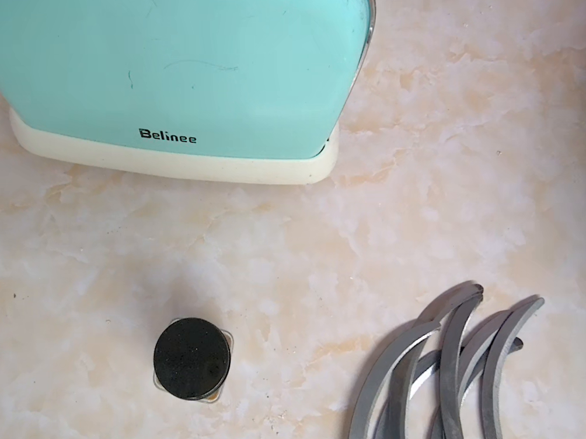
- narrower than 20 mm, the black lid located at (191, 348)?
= No.
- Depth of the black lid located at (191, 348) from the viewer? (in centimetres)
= 21.5
